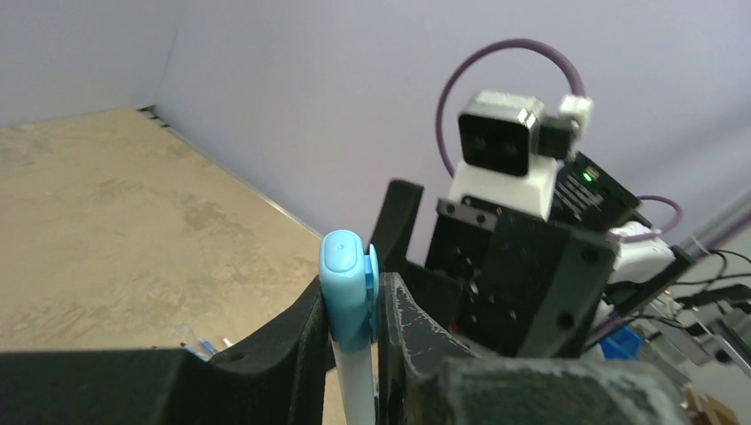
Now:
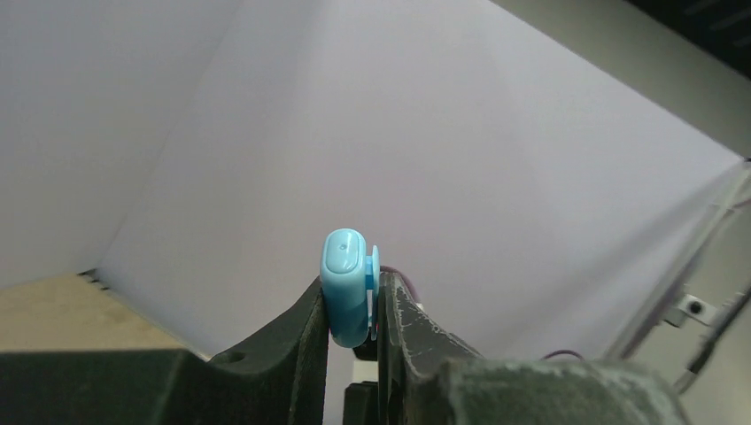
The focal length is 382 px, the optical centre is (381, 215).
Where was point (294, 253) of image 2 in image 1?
[349, 90]
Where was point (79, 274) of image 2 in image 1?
[138, 110]
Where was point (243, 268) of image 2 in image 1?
[296, 107]
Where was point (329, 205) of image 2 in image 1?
[389, 30]
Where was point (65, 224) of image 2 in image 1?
[108, 50]
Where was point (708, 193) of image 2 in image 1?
out of view
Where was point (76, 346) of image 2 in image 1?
[141, 176]
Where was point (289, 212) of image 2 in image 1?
[342, 39]
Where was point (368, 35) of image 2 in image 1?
out of view
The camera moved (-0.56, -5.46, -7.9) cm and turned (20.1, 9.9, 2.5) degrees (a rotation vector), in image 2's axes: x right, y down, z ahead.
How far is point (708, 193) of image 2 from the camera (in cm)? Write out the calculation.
Same point in image 1: out of view, so can't triangulate
Estimated depth: about 73.5 cm
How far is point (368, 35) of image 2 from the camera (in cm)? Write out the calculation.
Same point in image 1: out of view, so can't triangulate
Estimated depth: about 77.2 cm
